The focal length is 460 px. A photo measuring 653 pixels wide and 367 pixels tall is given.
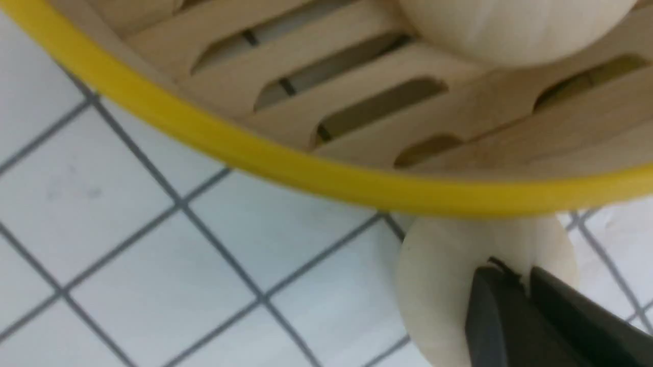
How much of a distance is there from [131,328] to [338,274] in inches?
2.70

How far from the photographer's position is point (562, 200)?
79mm

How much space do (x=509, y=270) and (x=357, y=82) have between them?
58 millimetres

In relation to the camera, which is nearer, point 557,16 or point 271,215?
point 557,16

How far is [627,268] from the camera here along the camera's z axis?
0.151 m

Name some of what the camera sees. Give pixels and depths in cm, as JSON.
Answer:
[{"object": "cream bun", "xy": [438, 290], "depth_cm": 12.2}, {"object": "steamer basket", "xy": [255, 152], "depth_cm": 7.6}]

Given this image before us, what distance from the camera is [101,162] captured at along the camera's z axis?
140 millimetres

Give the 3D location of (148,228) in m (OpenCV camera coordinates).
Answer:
(-0.056, 0.012, 0.144)

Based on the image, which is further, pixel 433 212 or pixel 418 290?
pixel 418 290

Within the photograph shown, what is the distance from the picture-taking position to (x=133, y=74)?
0.074 meters

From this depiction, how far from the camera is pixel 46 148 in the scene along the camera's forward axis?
138 mm

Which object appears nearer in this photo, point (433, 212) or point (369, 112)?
point (433, 212)

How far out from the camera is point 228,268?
0.147 meters

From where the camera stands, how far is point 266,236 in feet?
0.478

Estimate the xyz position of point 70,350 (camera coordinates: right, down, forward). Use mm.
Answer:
(-83, 52, 149)

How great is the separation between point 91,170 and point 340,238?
79 millimetres

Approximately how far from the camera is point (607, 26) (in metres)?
0.092

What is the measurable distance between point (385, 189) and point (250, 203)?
0.244ft
